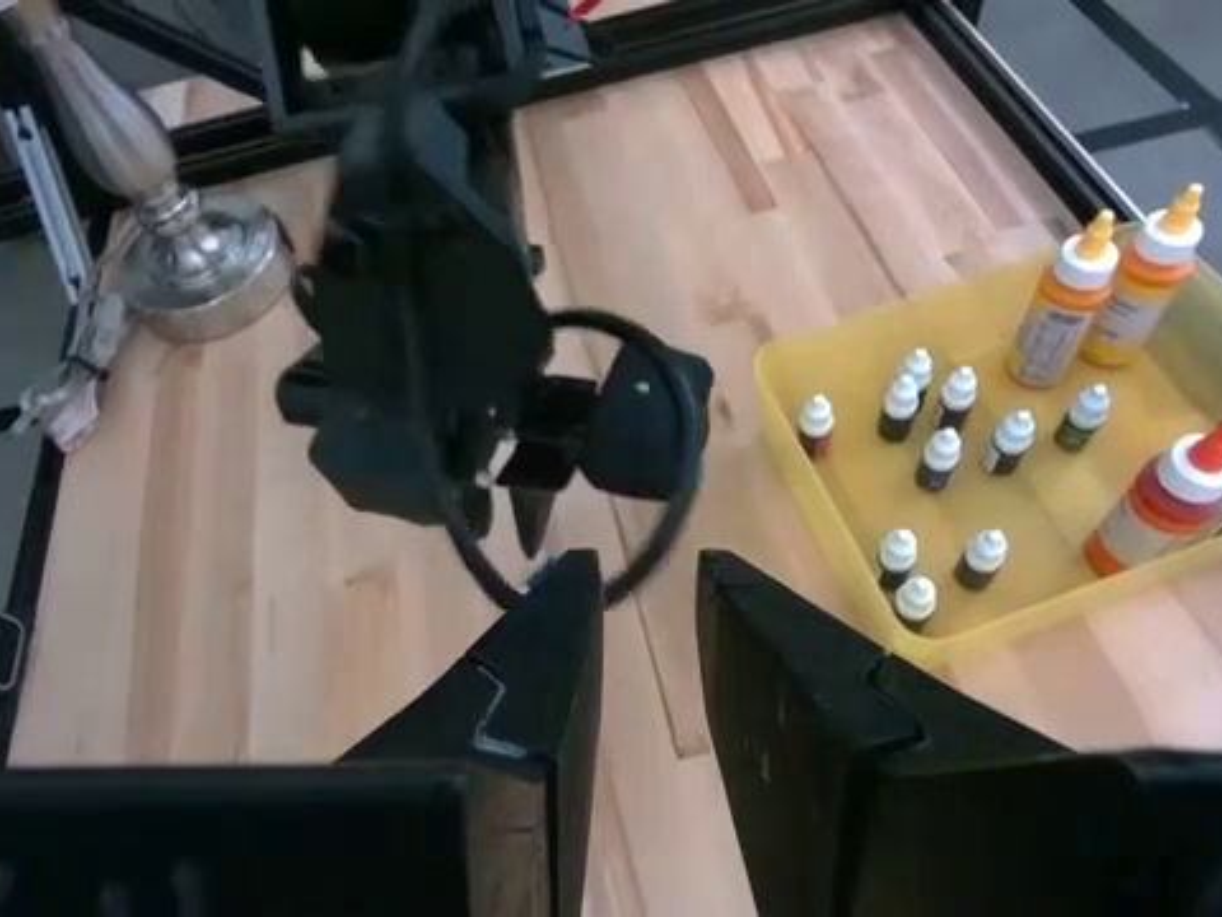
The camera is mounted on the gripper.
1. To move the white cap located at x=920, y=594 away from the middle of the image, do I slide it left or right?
right
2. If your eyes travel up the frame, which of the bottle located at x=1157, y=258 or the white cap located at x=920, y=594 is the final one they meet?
the bottle
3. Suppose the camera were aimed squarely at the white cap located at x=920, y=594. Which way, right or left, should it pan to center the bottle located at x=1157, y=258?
right
